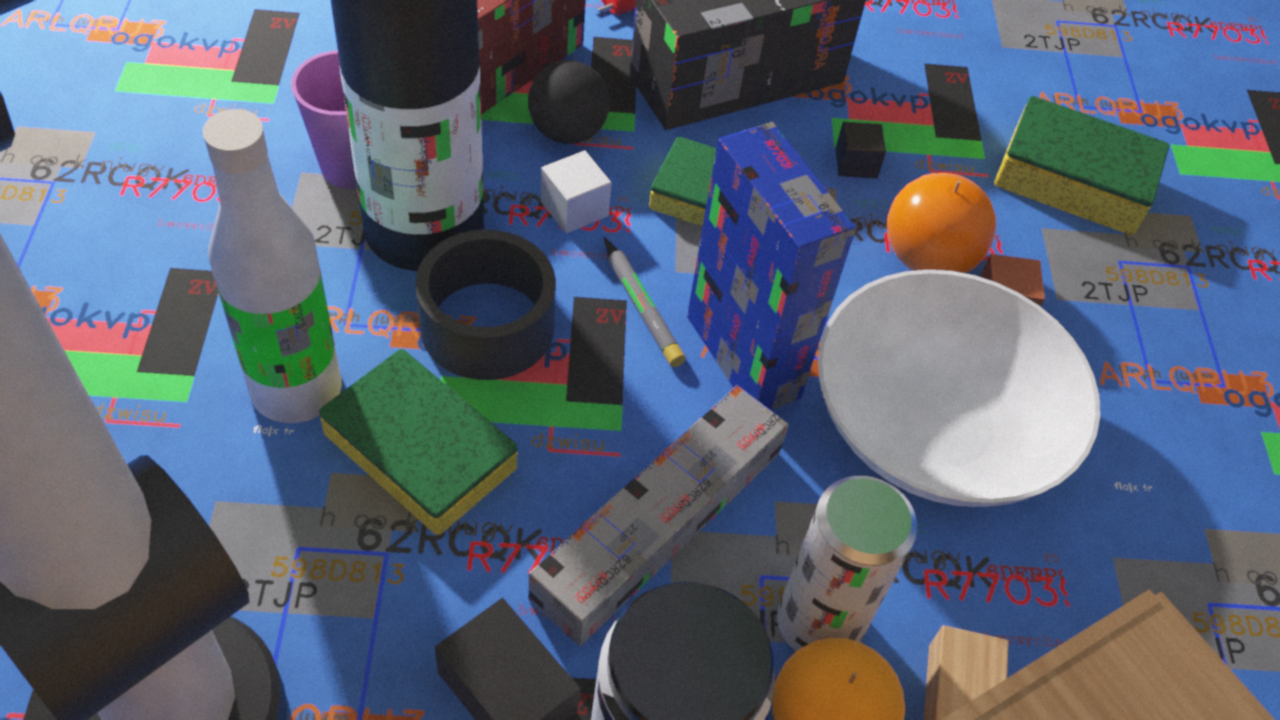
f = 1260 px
How far is the cube at (575, 191) from me, looking through this camera?
Around 35.9 inches.
What is the depth value of the block at (505, 670)?
Around 27.3 inches.
Say the depth of the surface at (529, 212).
Around 37.2 inches.
Guess how far the surface at (487, 711) is from the lens.
Around 26.7 inches.
which is nearer, the sponge at (1083, 165) or the surface at (790, 252)
The surface at (790, 252).
Estimate the distance that separates the surface at (529, 212) and the cube at (575, 191).
Around 2.0 inches.
I need the actual distance from the box at (766, 265) to the surface at (1236, 230), not the on-screen one.
Around 18.2 inches.
